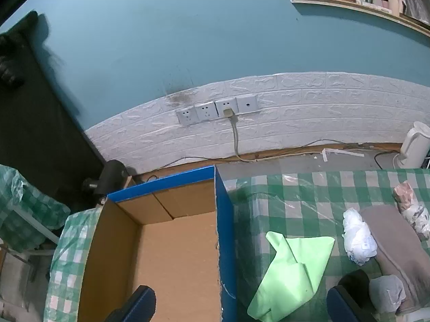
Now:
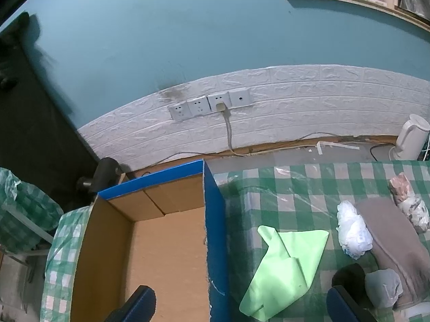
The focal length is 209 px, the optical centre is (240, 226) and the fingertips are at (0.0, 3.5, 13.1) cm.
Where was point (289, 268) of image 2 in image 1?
[296, 273]
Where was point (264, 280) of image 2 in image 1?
[272, 284]
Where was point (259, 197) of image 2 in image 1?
[267, 204]
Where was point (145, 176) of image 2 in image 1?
[155, 180]
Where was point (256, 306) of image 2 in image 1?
[264, 309]
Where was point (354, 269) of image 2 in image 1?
[359, 275]
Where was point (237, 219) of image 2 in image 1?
[245, 224]
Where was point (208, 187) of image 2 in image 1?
[219, 193]
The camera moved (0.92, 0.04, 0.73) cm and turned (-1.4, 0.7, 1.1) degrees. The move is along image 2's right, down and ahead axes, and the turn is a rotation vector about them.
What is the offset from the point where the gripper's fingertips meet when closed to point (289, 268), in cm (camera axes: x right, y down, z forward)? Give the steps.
In image 1: (296, 273)
Lens distortion: small
With the camera's turn undone = (296, 273) rotated by (1.4, -0.7, -1.1) degrees = (294, 266)
Shift in x = 294 - 289 = 5 px, too small to triangulate
Depth by eye ≈ 28.7 cm
Right of the camera ≈ 7.0 cm
Down from the camera ≈ 6.0 cm
From the fingertips = (right, down, depth) - fingertips = (7.0, 6.0, 28.7) - (0.0, 3.5, 13.1) = (7.0, 2.5, 15.6) cm
Is that point where the fingertips would close? no
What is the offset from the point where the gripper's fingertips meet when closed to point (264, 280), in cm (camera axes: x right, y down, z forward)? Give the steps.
In image 1: (272, 284)
Lens distortion: small
With the camera's turn undone = (272, 284) rotated by (1.4, -0.7, -1.1) degrees = (270, 278)
Shift in x = 270 - 264 = 6 px, too small to triangulate
Depth by eye ≈ 28.6 cm
Right of the camera ≈ 3.5 cm
Down from the camera ≈ 7.5 cm
From the fingertips = (right, down, depth) - fingertips = (3.5, 7.5, 28.6) - (0.0, 3.5, 13.1) = (3.5, 4.0, 15.5) cm
Is that point where the fingertips would close? no
